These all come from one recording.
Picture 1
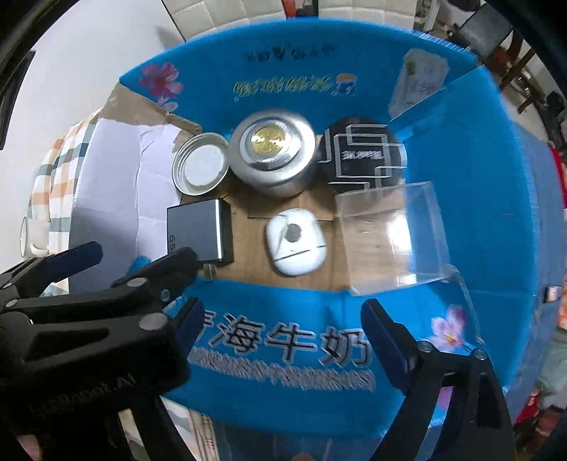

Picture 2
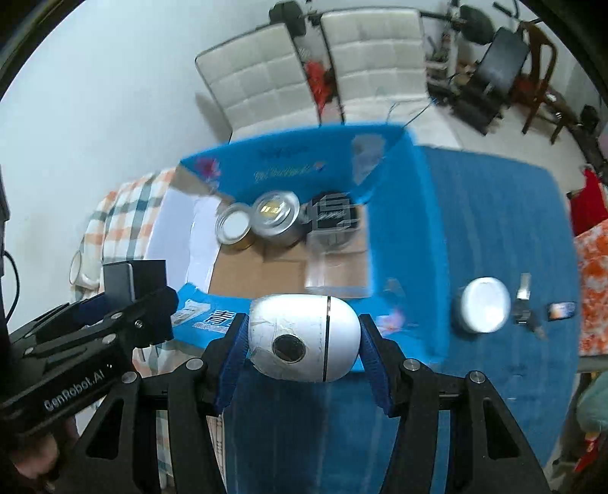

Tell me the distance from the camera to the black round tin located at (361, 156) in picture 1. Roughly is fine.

The camera is 0.15 m from the black round tin located at (361, 156) in picture 1.

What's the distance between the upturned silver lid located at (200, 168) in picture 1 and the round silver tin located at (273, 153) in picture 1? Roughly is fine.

Looks like 0.08 m.

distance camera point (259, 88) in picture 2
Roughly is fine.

Maybe 0.78 m.

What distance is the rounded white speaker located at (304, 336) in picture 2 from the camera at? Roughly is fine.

That's 0.10 m.

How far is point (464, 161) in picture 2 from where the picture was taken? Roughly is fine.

It's 0.31 m away.

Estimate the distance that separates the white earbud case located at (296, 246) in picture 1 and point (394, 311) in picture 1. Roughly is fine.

0.09 m or so.

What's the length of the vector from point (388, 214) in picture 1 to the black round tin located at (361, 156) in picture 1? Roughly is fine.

Estimated: 0.05 m.

